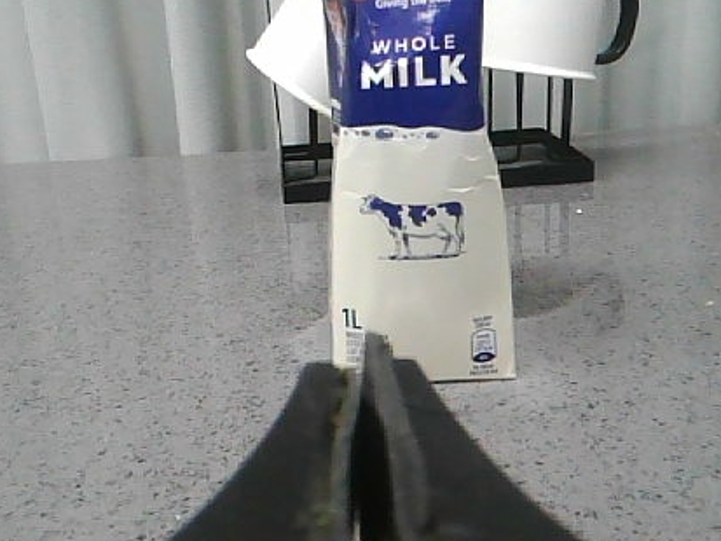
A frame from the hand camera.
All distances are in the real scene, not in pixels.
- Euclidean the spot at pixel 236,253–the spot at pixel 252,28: 0.31m
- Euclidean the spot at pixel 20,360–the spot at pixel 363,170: 0.20m
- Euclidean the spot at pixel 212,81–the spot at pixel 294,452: 0.71m
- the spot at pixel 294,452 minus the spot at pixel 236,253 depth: -0.43m
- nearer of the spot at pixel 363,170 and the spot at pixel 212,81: The spot at pixel 363,170
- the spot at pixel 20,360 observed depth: 0.40m
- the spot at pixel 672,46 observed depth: 0.77m
